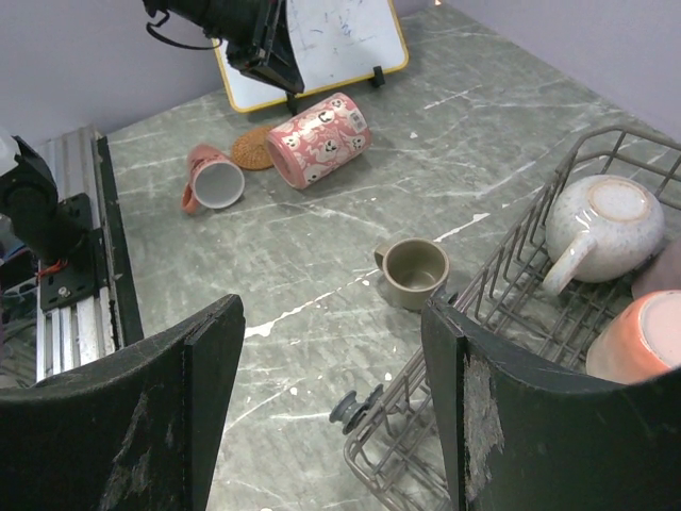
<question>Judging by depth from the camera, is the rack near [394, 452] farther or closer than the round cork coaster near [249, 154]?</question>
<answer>closer</answer>
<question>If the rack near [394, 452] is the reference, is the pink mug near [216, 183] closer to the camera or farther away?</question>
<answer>farther</answer>
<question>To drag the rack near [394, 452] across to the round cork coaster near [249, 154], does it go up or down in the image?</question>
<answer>up</answer>
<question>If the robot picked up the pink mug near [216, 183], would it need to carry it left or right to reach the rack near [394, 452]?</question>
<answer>right</answer>
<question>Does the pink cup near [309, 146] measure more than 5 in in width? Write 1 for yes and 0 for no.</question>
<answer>0</answer>
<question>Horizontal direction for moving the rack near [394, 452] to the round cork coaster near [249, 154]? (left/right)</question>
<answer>left</answer>
